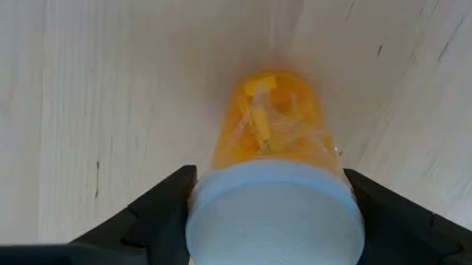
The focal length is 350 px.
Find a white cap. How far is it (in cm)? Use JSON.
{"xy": [274, 225], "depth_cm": 8.2}
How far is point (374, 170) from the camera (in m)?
0.153
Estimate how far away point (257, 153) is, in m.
0.084
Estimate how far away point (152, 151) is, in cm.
15.3
